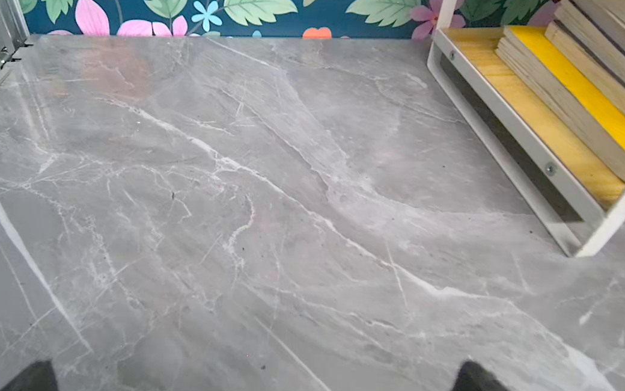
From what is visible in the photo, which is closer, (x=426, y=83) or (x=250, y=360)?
(x=250, y=360)

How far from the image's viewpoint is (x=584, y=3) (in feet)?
0.97

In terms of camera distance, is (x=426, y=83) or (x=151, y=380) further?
(x=426, y=83)

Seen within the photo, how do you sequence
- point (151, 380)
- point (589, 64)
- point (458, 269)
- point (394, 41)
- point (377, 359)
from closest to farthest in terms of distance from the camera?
point (151, 380) < point (377, 359) < point (458, 269) < point (589, 64) < point (394, 41)

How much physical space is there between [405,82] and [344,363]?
0.25 meters

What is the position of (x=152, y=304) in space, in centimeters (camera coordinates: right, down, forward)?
(-8.2, 5.1, 20.0)

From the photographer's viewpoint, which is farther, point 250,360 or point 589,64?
point 589,64

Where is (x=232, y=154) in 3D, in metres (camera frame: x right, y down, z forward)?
(-0.059, -0.028, 0.282)

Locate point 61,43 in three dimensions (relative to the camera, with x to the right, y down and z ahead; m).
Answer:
(-0.253, -0.143, 0.362)

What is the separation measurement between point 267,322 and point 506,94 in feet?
0.72

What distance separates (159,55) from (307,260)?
254mm

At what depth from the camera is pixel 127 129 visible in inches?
11.31

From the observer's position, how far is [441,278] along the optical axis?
0.766 feet

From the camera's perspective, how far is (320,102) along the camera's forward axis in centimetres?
33.5

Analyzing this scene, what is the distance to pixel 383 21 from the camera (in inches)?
17.71

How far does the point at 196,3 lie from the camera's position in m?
0.41

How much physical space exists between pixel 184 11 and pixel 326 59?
16.9cm

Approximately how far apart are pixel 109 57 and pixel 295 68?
0.585 feet

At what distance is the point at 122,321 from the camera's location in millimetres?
193

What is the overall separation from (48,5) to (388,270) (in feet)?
1.42

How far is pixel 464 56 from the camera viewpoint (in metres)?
0.33

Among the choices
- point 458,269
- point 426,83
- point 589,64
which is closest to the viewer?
point 458,269

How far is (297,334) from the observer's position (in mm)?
201
